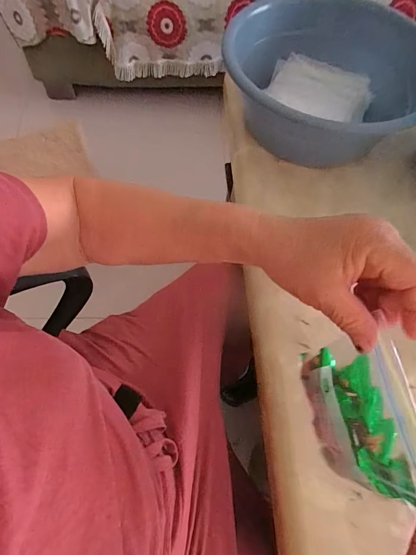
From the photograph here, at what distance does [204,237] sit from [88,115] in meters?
1.40

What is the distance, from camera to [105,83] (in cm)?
127.4

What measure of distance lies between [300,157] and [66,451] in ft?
1.77

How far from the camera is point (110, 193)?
0.978 ft

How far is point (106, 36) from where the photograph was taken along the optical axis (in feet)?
3.61

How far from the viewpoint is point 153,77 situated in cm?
124.5

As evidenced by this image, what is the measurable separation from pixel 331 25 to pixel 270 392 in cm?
63.3

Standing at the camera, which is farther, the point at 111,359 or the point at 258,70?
the point at 258,70

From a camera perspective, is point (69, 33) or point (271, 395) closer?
point (271, 395)

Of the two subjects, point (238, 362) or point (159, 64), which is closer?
point (238, 362)

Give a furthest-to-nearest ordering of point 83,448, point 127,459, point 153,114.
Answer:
point 153,114, point 127,459, point 83,448

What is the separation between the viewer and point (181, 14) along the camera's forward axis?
1.09 meters

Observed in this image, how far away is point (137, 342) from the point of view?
18.43 inches

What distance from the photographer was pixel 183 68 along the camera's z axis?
4.031 ft

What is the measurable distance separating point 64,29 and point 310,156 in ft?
3.21

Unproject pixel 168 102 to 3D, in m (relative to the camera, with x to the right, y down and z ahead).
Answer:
(-0.156, -0.658, 1.311)

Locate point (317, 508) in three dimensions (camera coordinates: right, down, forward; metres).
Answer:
(0.119, 0.255, 0.350)

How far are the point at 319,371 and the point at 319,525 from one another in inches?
8.19

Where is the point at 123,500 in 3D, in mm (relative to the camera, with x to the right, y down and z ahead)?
(-66, 173, 242)

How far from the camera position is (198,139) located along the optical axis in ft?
4.45

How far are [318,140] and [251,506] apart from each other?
21.40 inches

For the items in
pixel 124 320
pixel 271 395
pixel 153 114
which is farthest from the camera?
pixel 153 114

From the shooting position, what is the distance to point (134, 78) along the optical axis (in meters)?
1.24
